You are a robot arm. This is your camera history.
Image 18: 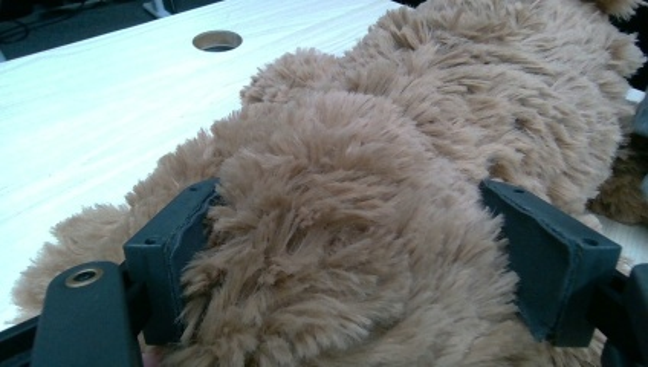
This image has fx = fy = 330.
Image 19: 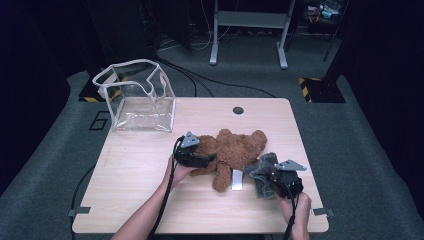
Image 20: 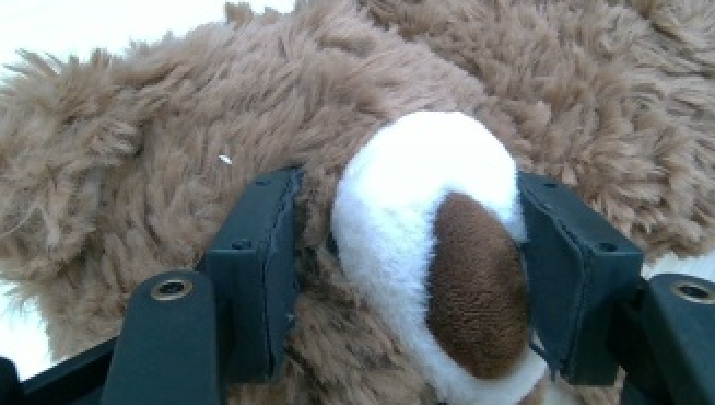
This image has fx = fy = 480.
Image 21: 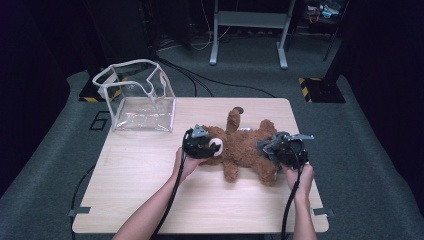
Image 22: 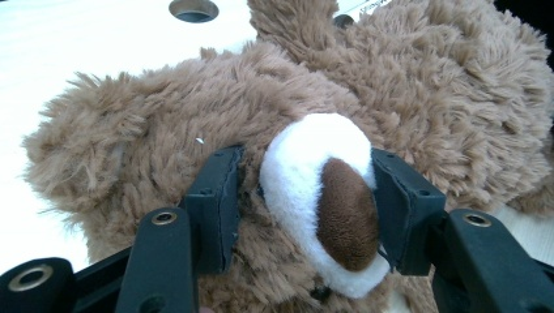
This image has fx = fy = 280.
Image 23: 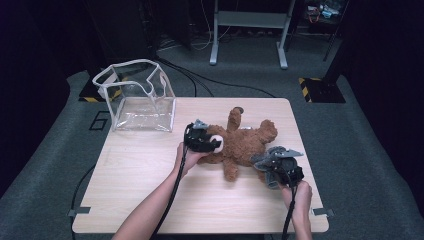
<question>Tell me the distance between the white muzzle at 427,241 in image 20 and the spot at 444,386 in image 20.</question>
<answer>1.1 inches</answer>
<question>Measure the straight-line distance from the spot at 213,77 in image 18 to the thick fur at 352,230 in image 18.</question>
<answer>10.5 inches</answer>
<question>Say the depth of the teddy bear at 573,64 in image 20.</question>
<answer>5.9 inches</answer>
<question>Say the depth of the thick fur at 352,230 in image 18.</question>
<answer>2.9 inches</answer>
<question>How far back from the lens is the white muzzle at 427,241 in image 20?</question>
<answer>3.6 inches</answer>
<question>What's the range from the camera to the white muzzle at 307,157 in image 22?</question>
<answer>3.7 inches</answer>
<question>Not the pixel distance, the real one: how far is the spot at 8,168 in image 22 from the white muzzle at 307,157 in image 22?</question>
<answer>7.6 inches</answer>
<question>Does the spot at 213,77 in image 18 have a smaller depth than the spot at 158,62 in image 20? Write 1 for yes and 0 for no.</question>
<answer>0</answer>
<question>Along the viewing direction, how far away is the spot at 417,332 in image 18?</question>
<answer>2.6 inches</answer>
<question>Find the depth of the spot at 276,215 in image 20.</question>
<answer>3.4 inches</answer>
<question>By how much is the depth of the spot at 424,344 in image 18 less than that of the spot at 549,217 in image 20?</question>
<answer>0.8 inches</answer>
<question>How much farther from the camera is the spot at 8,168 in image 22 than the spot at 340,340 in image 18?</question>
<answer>4.3 inches</answer>
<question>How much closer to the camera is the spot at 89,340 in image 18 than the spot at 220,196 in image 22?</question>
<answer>1.2 inches</answer>
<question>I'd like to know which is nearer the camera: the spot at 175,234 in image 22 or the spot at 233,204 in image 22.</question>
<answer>the spot at 175,234 in image 22</answer>
